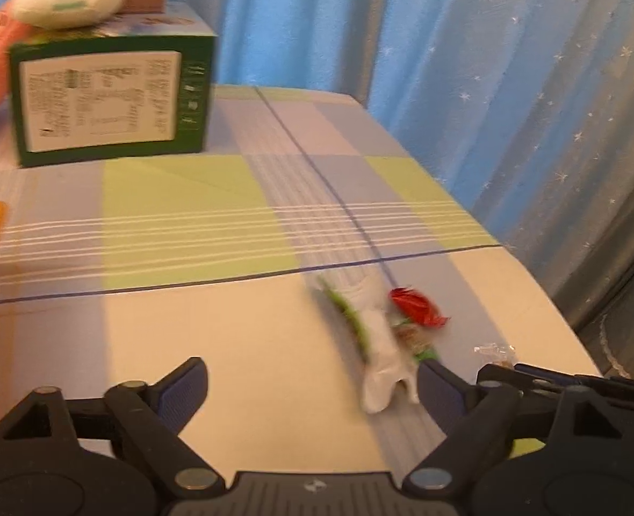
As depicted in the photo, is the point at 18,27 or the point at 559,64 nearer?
the point at 18,27

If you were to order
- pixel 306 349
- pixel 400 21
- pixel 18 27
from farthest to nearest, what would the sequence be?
1. pixel 400 21
2. pixel 18 27
3. pixel 306 349

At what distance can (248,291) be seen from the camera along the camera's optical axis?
0.285 m

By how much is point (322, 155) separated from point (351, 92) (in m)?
0.270

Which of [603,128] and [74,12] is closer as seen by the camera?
[74,12]

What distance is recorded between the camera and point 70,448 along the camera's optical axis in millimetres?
60

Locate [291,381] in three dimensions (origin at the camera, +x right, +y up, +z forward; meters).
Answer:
(-0.016, -0.076, 0.240)

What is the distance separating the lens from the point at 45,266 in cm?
25.0

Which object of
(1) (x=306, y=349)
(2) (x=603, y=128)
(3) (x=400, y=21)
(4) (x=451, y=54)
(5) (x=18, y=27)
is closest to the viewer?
(1) (x=306, y=349)

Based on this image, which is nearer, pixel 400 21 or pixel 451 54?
pixel 400 21

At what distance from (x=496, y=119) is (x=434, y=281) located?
58.9cm

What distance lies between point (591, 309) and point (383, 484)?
4.550 ft

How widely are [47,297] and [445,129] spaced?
29.48 inches

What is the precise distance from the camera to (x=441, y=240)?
39.0 cm

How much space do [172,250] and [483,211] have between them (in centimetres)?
87.8

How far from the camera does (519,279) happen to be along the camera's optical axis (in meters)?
0.378

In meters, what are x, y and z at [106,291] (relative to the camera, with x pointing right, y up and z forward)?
(-0.146, -0.022, 0.251)

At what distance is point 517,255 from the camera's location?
1.046 m

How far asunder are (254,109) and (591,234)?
892 mm

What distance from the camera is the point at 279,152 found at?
442 mm

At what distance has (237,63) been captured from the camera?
2.202ft

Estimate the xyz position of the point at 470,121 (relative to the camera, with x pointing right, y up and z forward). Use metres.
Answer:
(0.305, 0.272, 0.725)

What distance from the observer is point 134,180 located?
0.345 m
